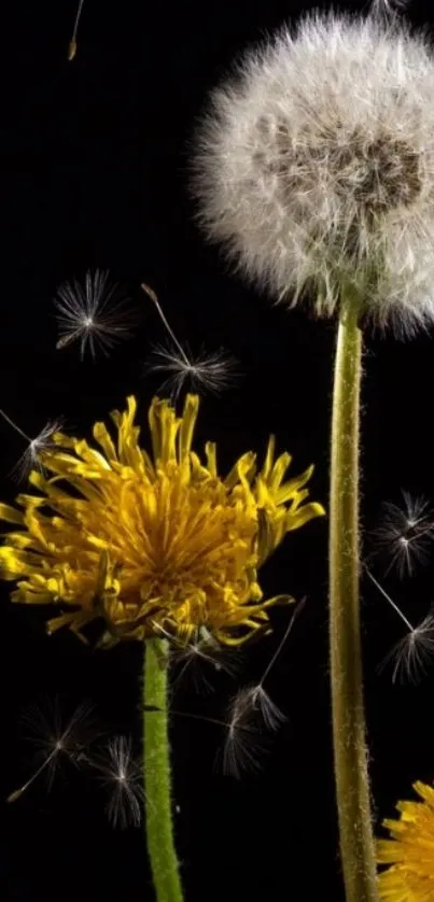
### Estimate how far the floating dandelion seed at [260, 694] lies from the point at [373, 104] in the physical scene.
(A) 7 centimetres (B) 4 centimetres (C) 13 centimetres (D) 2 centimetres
A

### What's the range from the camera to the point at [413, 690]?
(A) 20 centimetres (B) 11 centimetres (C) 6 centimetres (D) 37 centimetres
D

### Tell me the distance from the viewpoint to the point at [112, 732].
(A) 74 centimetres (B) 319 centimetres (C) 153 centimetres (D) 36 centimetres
D

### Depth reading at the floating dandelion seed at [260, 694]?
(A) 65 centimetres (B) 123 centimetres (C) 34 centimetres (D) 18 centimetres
C

